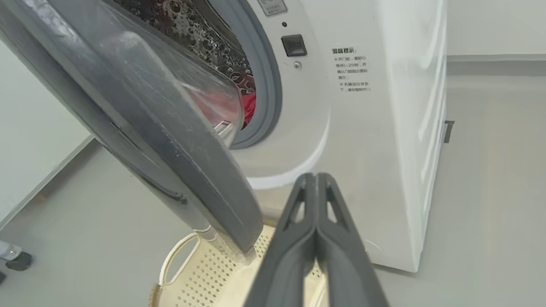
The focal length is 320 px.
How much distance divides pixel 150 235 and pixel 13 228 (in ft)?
1.92

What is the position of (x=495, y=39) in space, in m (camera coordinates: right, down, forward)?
(0.558, -0.289, 0.748)

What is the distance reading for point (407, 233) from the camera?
1.383ft

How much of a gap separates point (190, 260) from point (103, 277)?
1.180 ft

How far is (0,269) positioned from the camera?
93.9cm

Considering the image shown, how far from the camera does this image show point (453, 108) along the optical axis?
0.80 m

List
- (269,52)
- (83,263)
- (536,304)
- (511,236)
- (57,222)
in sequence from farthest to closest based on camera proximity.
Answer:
(57,222), (83,263), (511,236), (536,304), (269,52)

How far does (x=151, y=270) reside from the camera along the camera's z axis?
749 mm

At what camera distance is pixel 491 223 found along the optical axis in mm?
542

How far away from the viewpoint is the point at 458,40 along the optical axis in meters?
0.79

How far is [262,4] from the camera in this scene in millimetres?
293

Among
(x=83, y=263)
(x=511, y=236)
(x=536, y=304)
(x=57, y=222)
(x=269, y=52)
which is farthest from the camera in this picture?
(x=57, y=222)

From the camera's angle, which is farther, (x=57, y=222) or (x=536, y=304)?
(x=57, y=222)

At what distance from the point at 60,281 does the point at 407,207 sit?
0.89 meters

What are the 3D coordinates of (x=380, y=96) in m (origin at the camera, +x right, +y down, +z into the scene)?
(0.100, -0.052, 0.285)

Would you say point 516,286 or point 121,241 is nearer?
point 516,286

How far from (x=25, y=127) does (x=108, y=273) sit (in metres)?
0.60

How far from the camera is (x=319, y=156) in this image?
0.39 m

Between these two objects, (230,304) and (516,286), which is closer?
(516,286)

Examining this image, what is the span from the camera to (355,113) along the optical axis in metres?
0.31

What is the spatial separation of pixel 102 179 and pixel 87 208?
13.4 centimetres

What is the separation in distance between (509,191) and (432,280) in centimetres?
25.6

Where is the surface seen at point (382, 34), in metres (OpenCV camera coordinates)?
(0.086, -0.094, 0.247)
